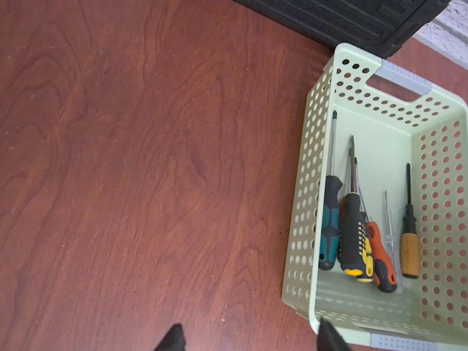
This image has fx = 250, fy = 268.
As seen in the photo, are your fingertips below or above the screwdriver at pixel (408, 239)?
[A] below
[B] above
[A]
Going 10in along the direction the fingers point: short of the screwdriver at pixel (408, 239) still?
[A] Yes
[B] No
[B]
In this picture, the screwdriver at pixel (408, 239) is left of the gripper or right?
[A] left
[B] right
[B]
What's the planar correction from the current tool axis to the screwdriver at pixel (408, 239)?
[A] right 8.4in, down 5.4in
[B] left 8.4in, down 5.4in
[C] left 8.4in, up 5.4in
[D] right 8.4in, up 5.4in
[A]
